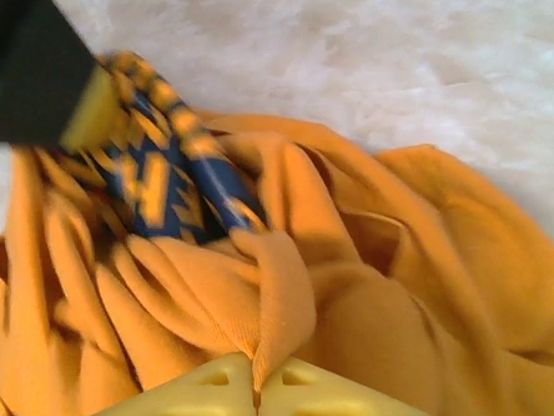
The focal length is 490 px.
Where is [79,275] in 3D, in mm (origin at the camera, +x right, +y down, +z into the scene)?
(-64, 22, 156)

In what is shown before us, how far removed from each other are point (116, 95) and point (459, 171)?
17.2cm

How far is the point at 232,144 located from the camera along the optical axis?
20.4cm

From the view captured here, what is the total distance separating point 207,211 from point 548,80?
27.5cm

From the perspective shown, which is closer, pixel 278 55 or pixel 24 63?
pixel 24 63

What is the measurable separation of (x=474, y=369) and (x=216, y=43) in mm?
327

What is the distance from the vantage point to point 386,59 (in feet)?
1.230

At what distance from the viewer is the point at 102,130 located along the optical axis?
0.189 m

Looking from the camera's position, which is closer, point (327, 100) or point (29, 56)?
point (29, 56)

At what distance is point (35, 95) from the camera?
0.163 m

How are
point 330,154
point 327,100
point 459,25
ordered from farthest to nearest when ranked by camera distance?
point 459,25
point 327,100
point 330,154

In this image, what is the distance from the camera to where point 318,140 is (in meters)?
0.258

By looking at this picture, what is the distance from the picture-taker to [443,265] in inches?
8.30

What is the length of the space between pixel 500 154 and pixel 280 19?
0.220 metres

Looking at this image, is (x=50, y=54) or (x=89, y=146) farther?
(x=89, y=146)

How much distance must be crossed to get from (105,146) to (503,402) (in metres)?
0.181

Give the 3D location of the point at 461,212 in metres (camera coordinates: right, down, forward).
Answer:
(0.091, 0.002, 0.250)

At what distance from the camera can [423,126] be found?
33.1 cm

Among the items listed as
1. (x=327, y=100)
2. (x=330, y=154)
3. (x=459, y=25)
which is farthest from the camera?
(x=459, y=25)

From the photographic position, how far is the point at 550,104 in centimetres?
32.8

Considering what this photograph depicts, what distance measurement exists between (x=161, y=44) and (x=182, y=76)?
0.054m

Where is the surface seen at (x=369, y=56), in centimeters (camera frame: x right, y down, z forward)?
(7.1, -11.7, 37.9)

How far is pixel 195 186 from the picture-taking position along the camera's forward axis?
0.618ft
